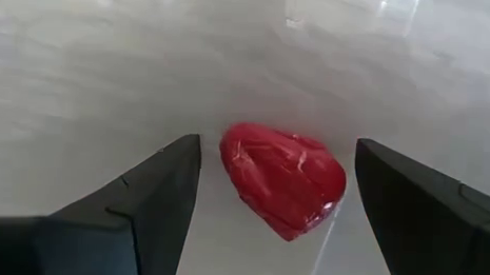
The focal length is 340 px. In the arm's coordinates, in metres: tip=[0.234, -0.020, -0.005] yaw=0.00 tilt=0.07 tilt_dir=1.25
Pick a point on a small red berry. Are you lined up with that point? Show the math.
Small red berry: pixel (281, 178)
Going straight down, the gripper lands at: (283, 147)
Offset right in the picture ≈ -0.002 m
Offset up in the picture ≈ -0.003 m
Picture right, in the arm's axes = (cos(yaw), sin(yaw)) = (cos(0.00), sin(0.00)) = (1.000, 0.000)
Picture up, in the arm's axes = (-sin(yaw), cos(yaw)) = (0.000, 1.000)
Move = offset right * picture right + offset up * picture up = -0.002 * (1.000, 0.000) + (-0.003) * (0.000, 1.000) = (-0.002, -0.003) m
New position = tip + move = (0.234, -0.020) + (-0.002, -0.003) = (0.232, -0.023) m
Length of the move = sqrt((-0.002)^2 + (-0.003)^2) = 0.004 m
Lined up (within 0.02 m)? 0.004 < 0.02, so yes
